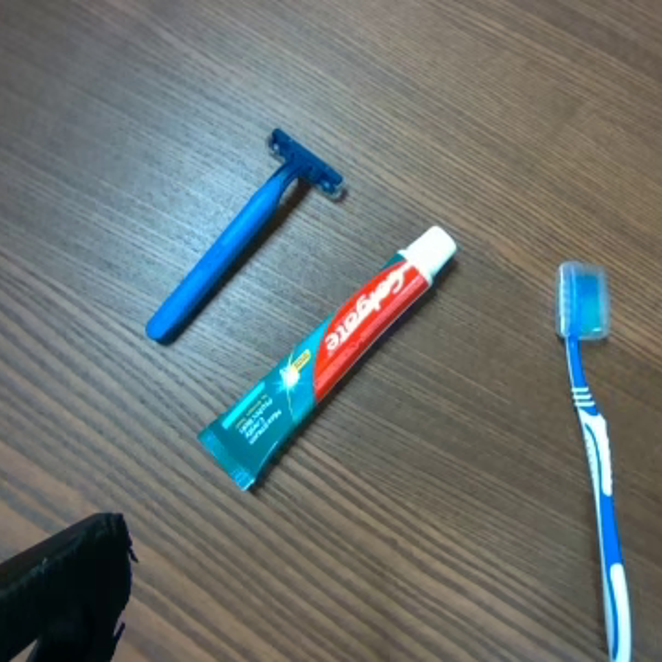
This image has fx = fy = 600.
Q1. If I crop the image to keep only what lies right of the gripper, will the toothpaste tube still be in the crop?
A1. no

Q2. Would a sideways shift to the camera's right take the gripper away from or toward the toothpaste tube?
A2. away from

